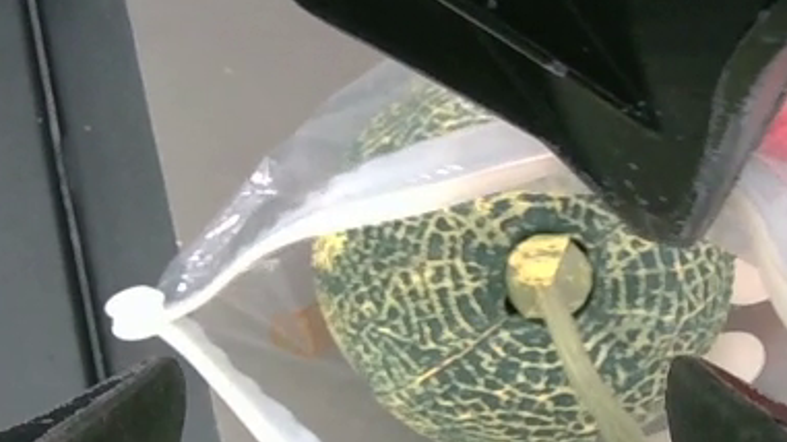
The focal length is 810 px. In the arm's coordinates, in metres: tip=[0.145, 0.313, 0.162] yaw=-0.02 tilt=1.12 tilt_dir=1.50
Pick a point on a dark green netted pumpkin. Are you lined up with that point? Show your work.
Dark green netted pumpkin: at (424, 319)
Going straight down, the gripper lands at: (396, 394)
Error right in the image: about 0.006 m
Error up in the image: about 0.018 m
Image right, in the arm's axes = (cos(yaw), sin(yaw)) = (cos(-0.02), sin(-0.02)) = (1.000, -0.020)
Image up, in the arm's axes = (-sin(yaw), cos(yaw)) = (0.020, 1.000)
Move = error right * image right + error up * image up = 0.006 * (1.000, -0.020) + 0.018 * (0.020, 1.000) = (0.006, 0.018) m
Target = tip + move = (0.145, 0.313) + (0.006, 0.018) = (0.151, 0.331) m
Length of the move = sqrt(0.006^2 + 0.018^2) = 0.019 m
Lined up (within 0.02 m)? 0.019 < 0.02, so yes
